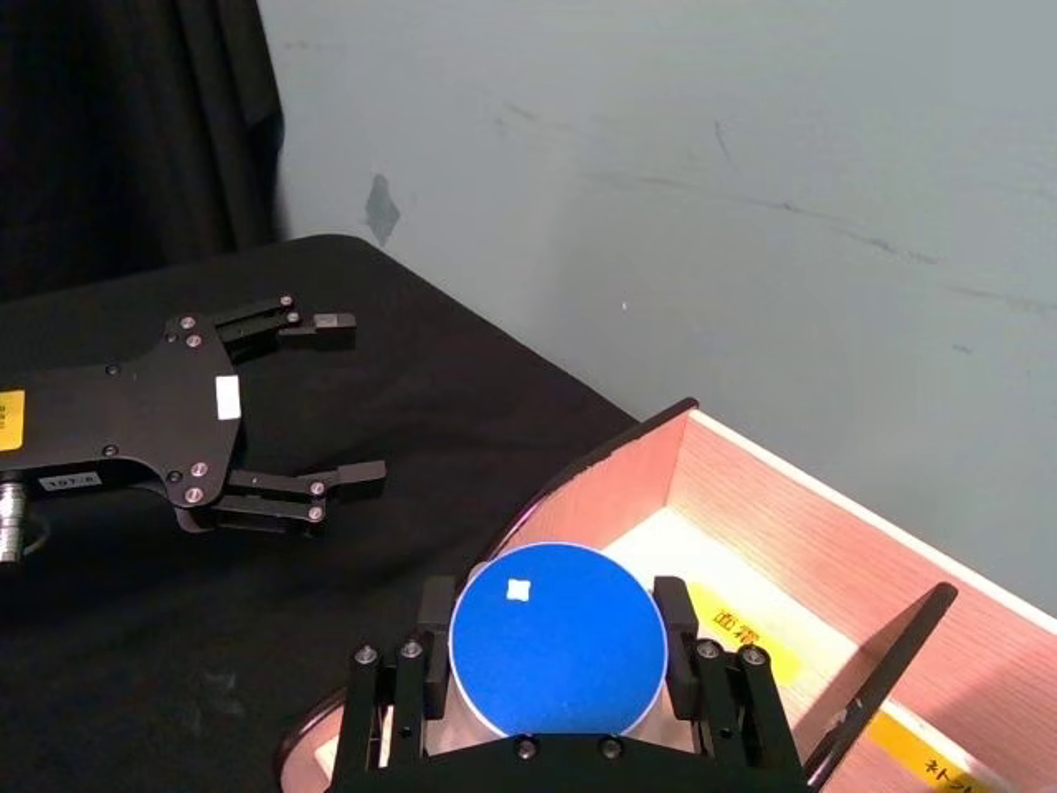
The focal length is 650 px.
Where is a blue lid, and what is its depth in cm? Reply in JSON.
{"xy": [559, 645], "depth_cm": 14.3}
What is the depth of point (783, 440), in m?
0.400
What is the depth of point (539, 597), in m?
0.150
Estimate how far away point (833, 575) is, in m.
0.236
